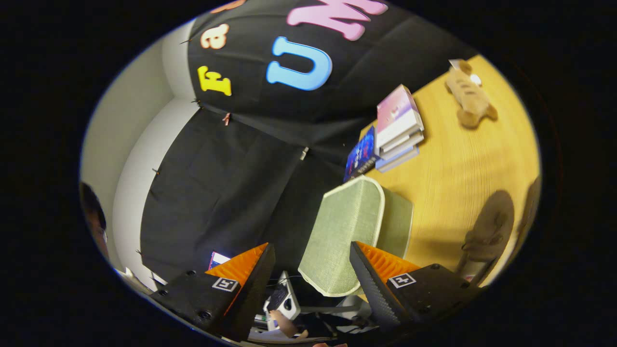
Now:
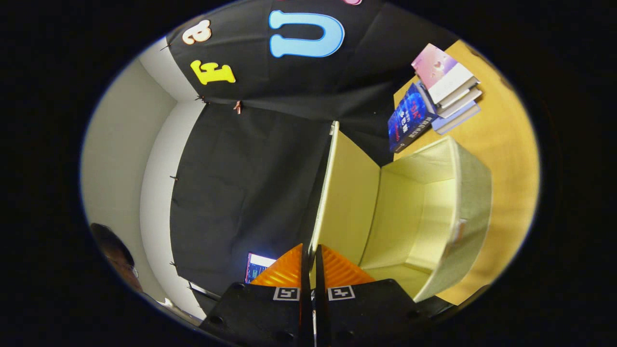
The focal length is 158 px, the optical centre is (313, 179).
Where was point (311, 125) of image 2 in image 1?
[286, 148]
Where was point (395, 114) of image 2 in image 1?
[354, 150]
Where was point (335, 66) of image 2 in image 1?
[316, 99]
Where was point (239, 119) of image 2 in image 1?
[225, 130]
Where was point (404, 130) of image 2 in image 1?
[355, 165]
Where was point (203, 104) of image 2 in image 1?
[197, 107]
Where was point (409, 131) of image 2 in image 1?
[358, 167]
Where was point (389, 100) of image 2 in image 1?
[357, 135]
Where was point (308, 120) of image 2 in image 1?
[284, 142]
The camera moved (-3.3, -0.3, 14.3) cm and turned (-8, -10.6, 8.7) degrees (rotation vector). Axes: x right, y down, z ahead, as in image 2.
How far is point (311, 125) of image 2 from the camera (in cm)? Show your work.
Same point in image 1: (286, 148)
Lens distortion: too large to triangulate
Depth by eye ≈ 104.5 cm
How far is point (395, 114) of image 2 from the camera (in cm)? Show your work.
Same point in image 1: (354, 150)
Lens distortion: too large to triangulate
Depth by eye ≈ 53.8 cm
